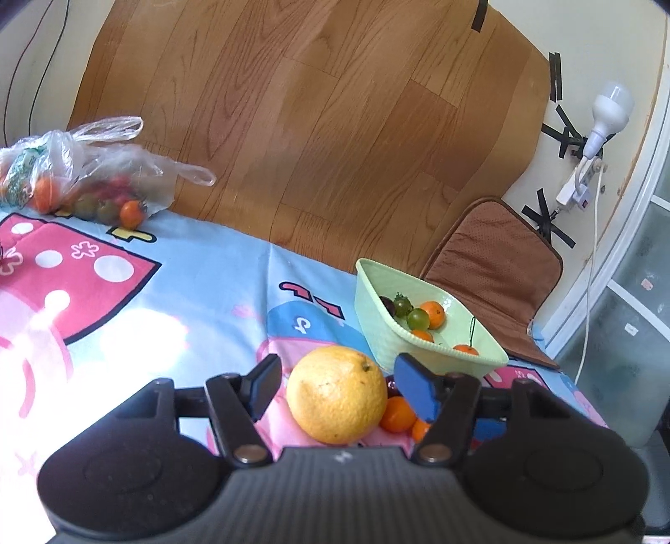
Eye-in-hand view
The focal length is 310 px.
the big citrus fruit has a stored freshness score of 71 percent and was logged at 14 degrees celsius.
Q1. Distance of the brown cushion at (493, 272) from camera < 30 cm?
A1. no

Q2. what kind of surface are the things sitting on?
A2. they're on a surface covered with a light blue and pink cartoon-patterned cloth.

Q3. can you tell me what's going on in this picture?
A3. a black gripper reaches toward a big round citrus fruit on a patterned cloth, with a basket of small tomato-like fruits behind it and plastic bags of more produce off to the left.

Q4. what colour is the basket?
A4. pale green

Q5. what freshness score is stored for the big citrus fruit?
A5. 71 percent

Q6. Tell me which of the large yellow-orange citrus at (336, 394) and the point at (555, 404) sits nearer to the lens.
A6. the point at (555, 404)

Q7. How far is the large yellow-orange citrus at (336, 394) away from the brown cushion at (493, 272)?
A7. approx. 52.4 cm

